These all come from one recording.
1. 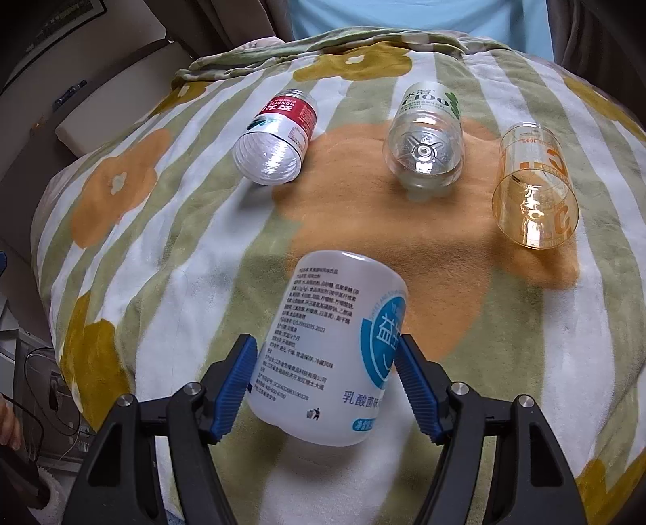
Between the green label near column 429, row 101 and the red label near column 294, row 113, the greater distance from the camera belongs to the red label.
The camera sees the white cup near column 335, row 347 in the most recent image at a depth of 8.5 cm.
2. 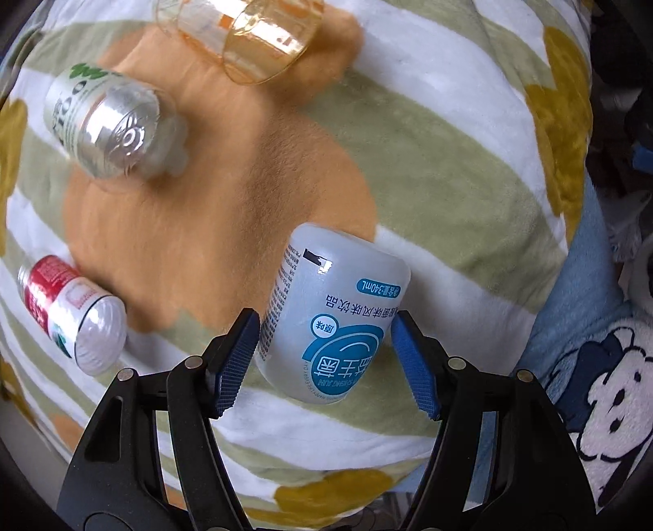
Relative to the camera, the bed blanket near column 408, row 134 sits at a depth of 12.7 cm.
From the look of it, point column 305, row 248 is 9.9 cm from the camera.
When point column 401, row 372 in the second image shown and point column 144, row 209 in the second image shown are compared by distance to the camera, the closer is point column 144, row 209 in the second image shown.
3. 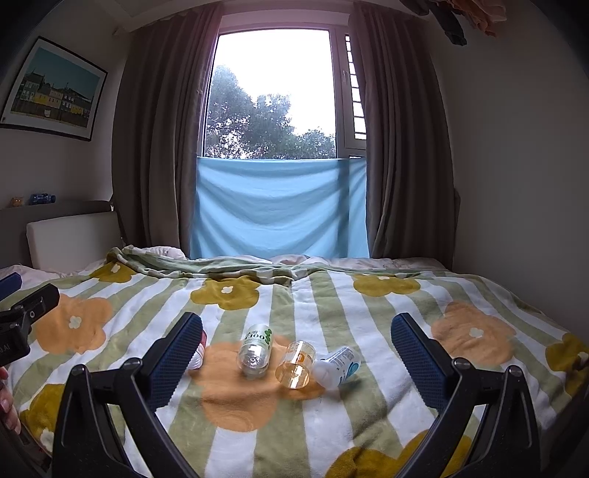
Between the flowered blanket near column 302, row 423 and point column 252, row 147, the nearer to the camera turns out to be the flowered blanket near column 302, row 423.
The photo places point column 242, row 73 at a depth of 113.8 cm.
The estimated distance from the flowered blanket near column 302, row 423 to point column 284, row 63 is 176.7 cm.
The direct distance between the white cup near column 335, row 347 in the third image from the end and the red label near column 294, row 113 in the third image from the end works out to 22.2 cm.
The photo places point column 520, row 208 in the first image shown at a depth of 11.6 cm.
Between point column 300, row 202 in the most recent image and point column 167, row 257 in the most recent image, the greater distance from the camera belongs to point column 300, row 202 in the most recent image.
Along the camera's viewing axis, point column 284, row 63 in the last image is 113.8 cm out.
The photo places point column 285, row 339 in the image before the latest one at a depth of 10.1 cm.
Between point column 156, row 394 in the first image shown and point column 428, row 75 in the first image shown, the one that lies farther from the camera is point column 428, row 75 in the first image shown.
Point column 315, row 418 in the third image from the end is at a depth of 7.6 cm.
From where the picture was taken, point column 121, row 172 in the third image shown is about 101.3 cm away.
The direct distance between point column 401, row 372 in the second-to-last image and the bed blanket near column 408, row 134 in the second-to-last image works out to 15.7 cm.
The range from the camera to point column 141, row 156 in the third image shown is 101.0 cm.
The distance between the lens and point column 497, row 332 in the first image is 11.1 cm.
